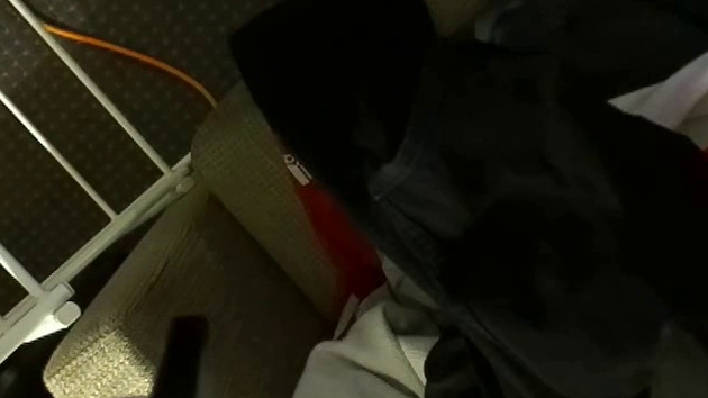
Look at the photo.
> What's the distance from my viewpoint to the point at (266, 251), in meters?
0.796
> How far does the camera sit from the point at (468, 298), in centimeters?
53.6
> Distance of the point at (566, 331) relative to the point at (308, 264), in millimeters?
344
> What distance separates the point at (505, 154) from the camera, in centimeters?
49.5
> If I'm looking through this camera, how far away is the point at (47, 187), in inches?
49.6
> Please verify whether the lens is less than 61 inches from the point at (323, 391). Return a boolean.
True
